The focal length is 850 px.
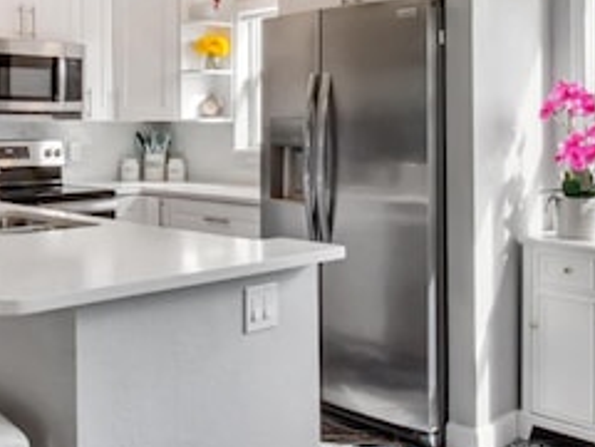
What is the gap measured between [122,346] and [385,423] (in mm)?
1888

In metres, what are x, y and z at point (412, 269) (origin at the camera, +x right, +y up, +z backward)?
(0.45, -0.19, -3.47)

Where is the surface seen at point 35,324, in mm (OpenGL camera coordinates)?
(-641, -246, -1998)

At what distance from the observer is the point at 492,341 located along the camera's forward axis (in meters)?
3.53

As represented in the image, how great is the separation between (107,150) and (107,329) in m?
3.96

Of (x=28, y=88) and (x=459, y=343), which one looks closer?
(x=459, y=343)

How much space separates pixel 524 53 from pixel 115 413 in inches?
97.7

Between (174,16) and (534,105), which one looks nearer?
(534,105)

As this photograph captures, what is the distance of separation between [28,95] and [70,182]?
2.80 feet

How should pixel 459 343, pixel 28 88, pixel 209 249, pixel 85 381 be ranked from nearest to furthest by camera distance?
pixel 85 381
pixel 209 249
pixel 459 343
pixel 28 88

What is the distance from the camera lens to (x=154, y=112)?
5289 mm

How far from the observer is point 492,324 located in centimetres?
352

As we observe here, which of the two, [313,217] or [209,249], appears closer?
[209,249]

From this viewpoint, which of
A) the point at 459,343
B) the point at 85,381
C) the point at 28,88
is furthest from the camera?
the point at 28,88

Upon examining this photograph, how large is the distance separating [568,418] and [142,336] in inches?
84.5

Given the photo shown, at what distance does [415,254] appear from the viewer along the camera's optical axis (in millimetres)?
3460

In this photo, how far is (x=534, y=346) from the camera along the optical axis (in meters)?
3.62

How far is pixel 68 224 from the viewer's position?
3.06 metres

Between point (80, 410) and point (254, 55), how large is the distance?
3.89 meters

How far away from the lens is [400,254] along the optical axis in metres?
3.50

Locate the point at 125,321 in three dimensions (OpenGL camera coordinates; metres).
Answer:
(-0.42, -0.24, -1.99)

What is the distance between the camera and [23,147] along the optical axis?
198 inches

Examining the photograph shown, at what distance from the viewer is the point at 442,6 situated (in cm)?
343
